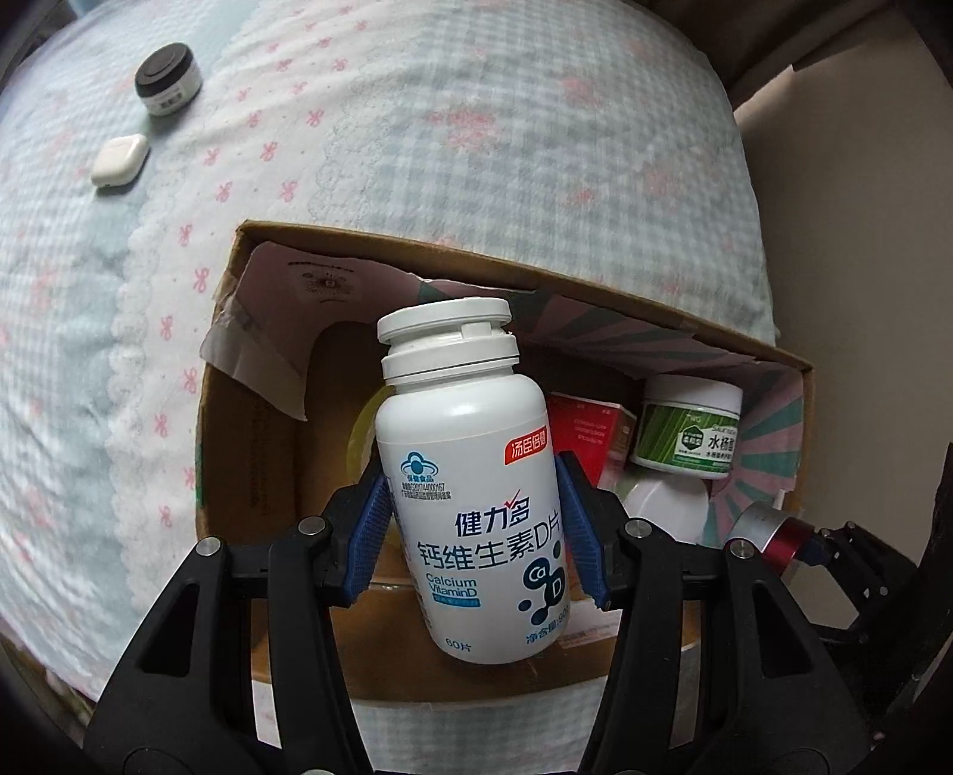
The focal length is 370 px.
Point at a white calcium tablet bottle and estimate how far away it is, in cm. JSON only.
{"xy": [464, 445], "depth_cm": 8.9}
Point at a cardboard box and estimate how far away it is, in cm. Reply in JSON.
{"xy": [269, 469], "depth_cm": 15.1}
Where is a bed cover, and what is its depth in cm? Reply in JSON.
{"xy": [560, 135], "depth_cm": 25.1}
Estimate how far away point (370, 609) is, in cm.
16.3
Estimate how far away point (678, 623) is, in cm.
4.8
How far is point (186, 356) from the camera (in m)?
0.187
